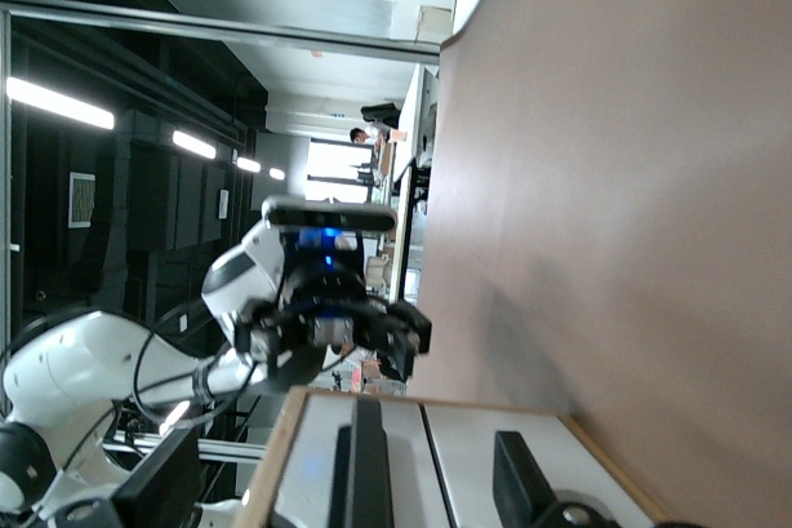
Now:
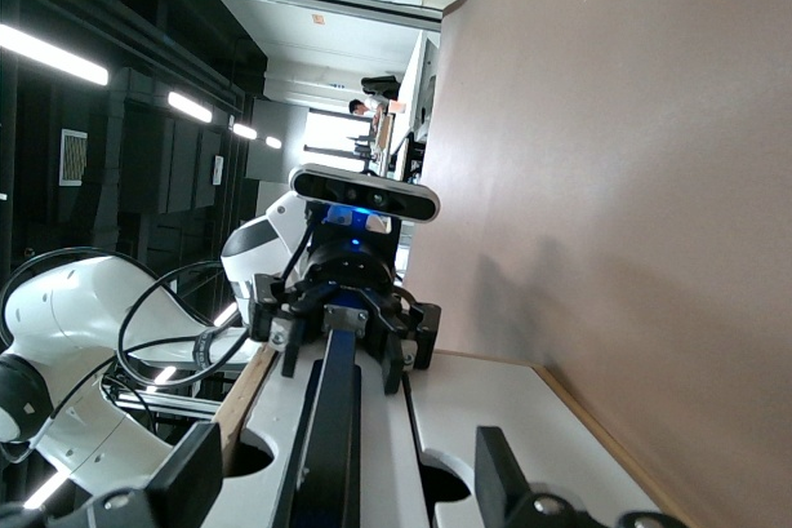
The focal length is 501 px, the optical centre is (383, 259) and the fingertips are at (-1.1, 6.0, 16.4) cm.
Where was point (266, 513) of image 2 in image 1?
out of view
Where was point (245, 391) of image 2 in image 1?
[272, 469]
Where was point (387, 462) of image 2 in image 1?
out of view
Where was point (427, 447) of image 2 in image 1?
[462, 524]
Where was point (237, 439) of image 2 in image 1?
[268, 525]
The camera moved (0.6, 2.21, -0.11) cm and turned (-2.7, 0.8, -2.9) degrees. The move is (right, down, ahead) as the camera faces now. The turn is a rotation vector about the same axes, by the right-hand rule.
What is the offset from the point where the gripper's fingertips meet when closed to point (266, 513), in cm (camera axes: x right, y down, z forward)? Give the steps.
Same point in image 1: out of view, so can't triangulate
Estimated depth ≈ 16.8 cm
Right of the camera = (x - centre x) × depth / focal length = (266 - 383) × 16.8 / 501 = -3.9 cm
Down from the camera = (y - centre y) × depth / focal length = (513 - 259) × 16.8 / 501 = 8.5 cm
Offset = (right, down, depth) - fingertips = (-3.9, 8.5, 16.8) - (-1.1, 6.0, 16.4) = (-2.8, 2.5, 0.4) cm
Between the fingers? no
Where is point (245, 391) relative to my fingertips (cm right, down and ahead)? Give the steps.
Same point in image 1: (272, 469)
Lens distortion: small
Corrected for the turn = (272, 469) rotated by (2.7, -0.8, 2.9) degrees = (257, 436)
Shift in y = 436 - 391 = 45 px
Pixels from centre = 436 - 259 = 177 px
Depth = (focal length × move down - pixels from centre × move ahead) / shift = (501 × 2.21 - 177 × (-0.11)) / 45 = (1107.21 - (-19.47)) / 45 = 1126.68 / 45 = 25.0 cm
Right of the camera = (x - centre x) × depth / focal length = (245 - 383) × 25.0 / 501 = -6.9 cm
Down from the camera = (y - centre y) × depth / focal length = (391 - 259) × 25.0 / 501 = 6.6 cm
Offset = (right, down, depth) - fingertips = (-6.9, 6.6, 25.0) - (-1.1, 6.0, 16.4) = (-5.8, 0.6, 8.6) cm
Between the fingers? no
